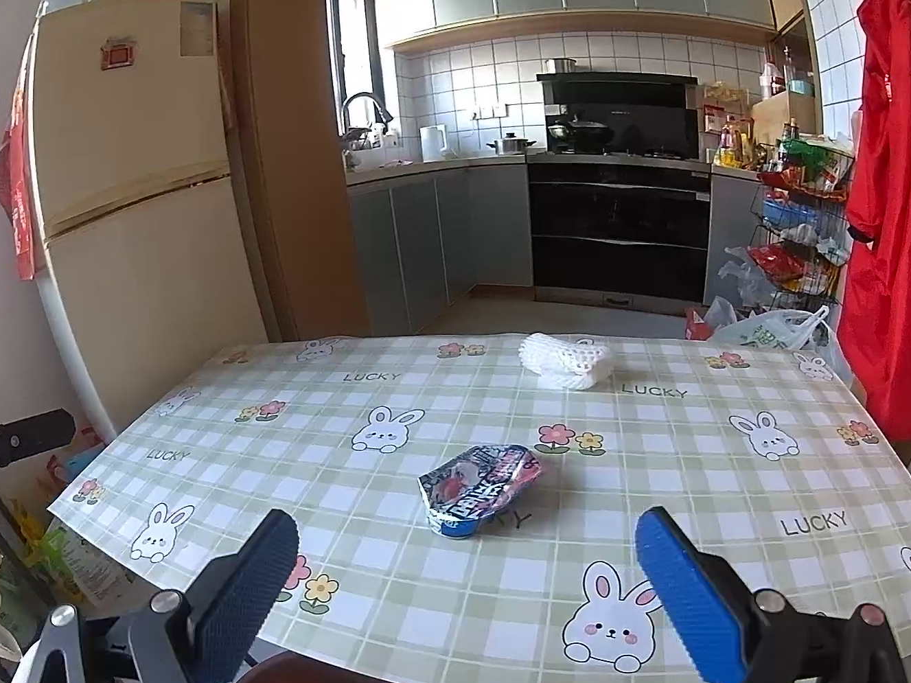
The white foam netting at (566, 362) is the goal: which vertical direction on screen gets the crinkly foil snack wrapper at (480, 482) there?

Up

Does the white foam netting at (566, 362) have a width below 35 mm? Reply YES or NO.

NO

